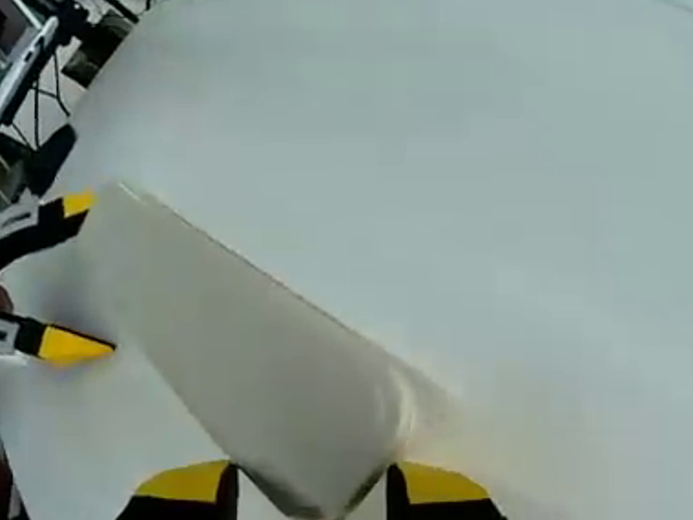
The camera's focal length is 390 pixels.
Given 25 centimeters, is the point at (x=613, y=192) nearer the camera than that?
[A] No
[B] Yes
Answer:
B
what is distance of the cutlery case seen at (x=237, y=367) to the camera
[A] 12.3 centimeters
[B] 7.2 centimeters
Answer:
A
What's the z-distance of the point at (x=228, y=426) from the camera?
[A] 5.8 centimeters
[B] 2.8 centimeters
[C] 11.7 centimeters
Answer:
C
